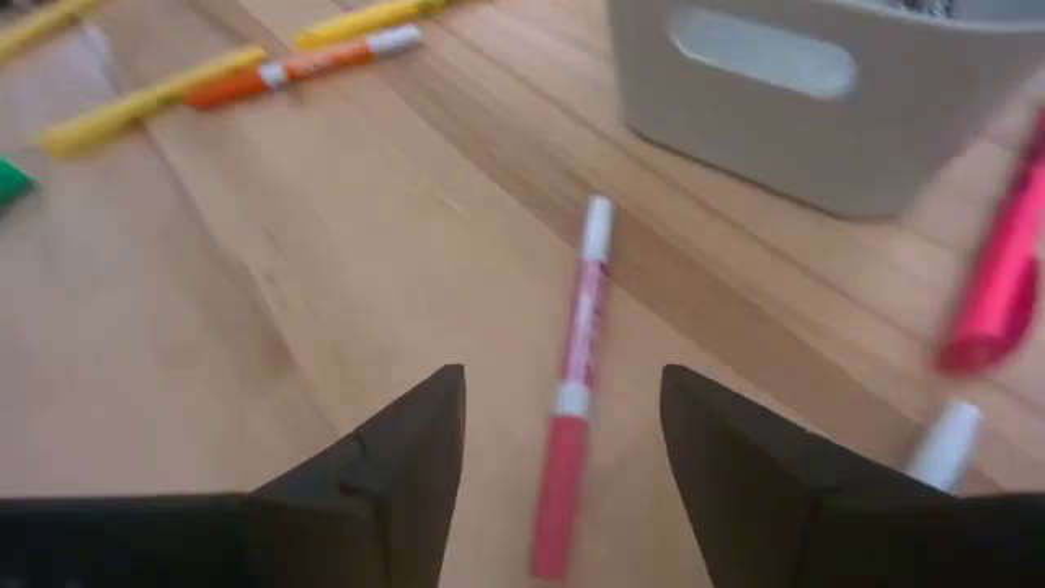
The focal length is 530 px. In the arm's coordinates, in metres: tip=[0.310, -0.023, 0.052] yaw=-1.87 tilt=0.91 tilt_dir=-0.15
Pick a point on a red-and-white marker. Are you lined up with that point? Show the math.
Red-and-white marker: pixel (572, 400)
Going straight down, the gripper lands at: (593, 465)
Offset right in the image: about -0.005 m
Offset up in the image: about 0.018 m
Image right, in the arm's axes = (cos(yaw), sin(yaw)) = (cos(-1.87), sin(-1.87)) = (-0.295, -0.956)
Image up, in the arm's axes = (-sin(yaw), cos(yaw)) = (0.956, -0.295)
Move = offset right * image right + offset up * image up = -0.005 * (-0.295, -0.956) + 0.018 * (0.956, -0.295) = (0.019, -0.001) m
Target = tip + move = (0.310, -0.023) + (0.019, -0.001) = (0.329, -0.024) m
Length of the move = sqrt(0.019^2 + (-0.001)^2) = 0.019 m
Lined up (within 0.02 m)? 0.019 < 0.02, so yes
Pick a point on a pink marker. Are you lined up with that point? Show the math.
Pink marker: pixel (996, 278)
Going straight down, the gripper lands at: (593, 465)
Offset right in the image: about 0.130 m
Offset up in the image: about 0.050 m
Image right, in the arm's axes = (cos(yaw), sin(yaw)) = (cos(-1.87), sin(-1.87)) = (-0.295, -0.956)
Image up, in the arm's axes = (-sin(yaw), cos(yaw)) = (0.956, -0.295)
Move = offset right * image right + offset up * image up = 0.130 * (-0.295, -0.956) + 0.050 * (0.956, -0.295) = (0.009, -0.139) m
Target = tip + move = (0.310, -0.023) + (0.009, -0.139) = (0.319, -0.162) m
Length of the move = sqrt(0.009^2 + (-0.139)^2) = 0.139 m
Lined up (within 0.02 m)? 0.139 >= 0.02, so no
